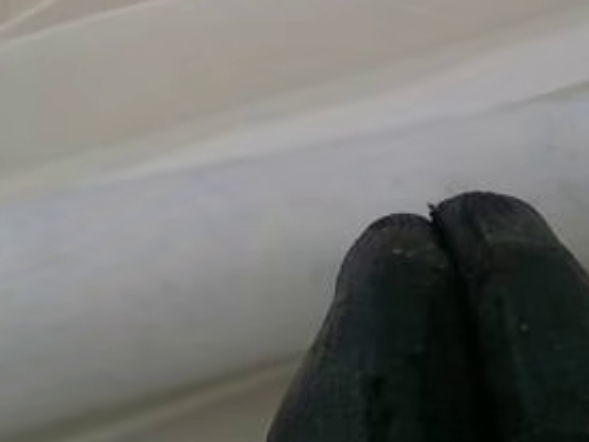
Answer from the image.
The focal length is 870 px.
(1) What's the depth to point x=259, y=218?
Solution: 119 mm
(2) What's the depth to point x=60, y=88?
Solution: 178 mm
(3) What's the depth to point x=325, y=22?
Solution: 184 mm
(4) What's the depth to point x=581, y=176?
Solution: 117 mm
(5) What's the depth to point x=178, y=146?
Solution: 185 mm
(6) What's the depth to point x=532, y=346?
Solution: 67 mm
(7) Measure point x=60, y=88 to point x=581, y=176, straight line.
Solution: 107 mm
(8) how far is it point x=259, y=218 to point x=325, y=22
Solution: 77 mm
